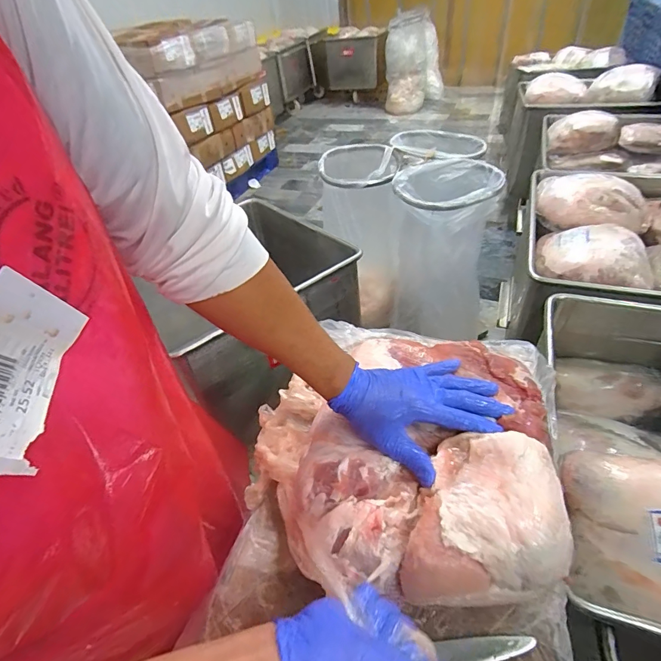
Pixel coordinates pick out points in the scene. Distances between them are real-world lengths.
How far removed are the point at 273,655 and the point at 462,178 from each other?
1.386 meters

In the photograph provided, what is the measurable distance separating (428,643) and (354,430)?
211 mm

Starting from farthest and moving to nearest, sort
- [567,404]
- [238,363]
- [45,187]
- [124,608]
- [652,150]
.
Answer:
[652,150] > [238,363] > [567,404] > [124,608] > [45,187]

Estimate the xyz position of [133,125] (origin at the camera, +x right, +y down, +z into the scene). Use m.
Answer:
(-0.125, -0.130, 0.255)

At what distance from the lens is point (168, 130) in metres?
0.293

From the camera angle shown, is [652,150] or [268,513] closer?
[268,513]

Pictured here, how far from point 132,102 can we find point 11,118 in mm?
92

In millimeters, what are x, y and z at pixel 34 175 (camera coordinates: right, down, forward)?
(-142, -74, 192)

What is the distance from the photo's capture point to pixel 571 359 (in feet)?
3.269

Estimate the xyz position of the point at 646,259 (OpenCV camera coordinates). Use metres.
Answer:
(0.797, -0.180, 1.012)

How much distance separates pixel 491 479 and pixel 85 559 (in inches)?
13.90

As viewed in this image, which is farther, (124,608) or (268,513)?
(268,513)

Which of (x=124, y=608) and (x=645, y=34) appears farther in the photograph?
(x=645, y=34)

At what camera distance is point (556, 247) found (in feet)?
3.677

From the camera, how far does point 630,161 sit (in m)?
1.489

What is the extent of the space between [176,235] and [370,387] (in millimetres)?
256

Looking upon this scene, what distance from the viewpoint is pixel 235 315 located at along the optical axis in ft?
1.258

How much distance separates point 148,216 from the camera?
0.297 meters

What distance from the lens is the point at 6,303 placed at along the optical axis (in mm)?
184

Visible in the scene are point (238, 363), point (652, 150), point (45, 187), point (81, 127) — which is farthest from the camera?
point (652, 150)

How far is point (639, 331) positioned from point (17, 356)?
113.3 centimetres

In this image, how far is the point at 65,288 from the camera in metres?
0.214

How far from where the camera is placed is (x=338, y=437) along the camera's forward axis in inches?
18.65
